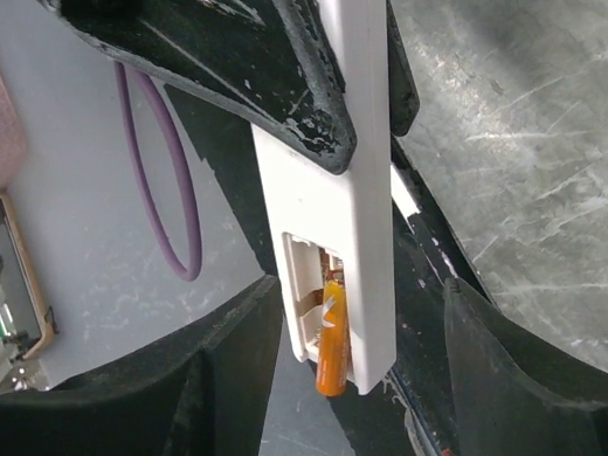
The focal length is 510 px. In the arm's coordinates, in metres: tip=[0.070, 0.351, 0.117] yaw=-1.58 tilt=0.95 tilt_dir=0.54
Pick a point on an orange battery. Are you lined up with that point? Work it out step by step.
Orange battery: at (334, 338)
Spot straight below the gripper: (361, 285)
Gap right in the picture ≈ -0.014 m
Gap up in the picture ≈ -0.020 m
Picture right, in the arm's axes = (cos(yaw), sin(yaw)) = (cos(-1.58), sin(-1.58)) = (-0.009, -1.000)
Picture up, in the arm's axes = (-sin(yaw), cos(yaw)) = (1.000, -0.009)
Move = gap right * picture right + gap up * picture up = -0.014 * (-0.009, -1.000) + (-0.020) * (1.000, -0.009) = (-0.020, 0.014) m
New position = tip + move = (0.070, 0.351) + (-0.020, 0.014) = (0.050, 0.365) m
Length of the move = sqrt((-0.020)^2 + 0.014^2) = 0.024 m
Lined up (within 0.02 m)? 0.024 >= 0.02, so no
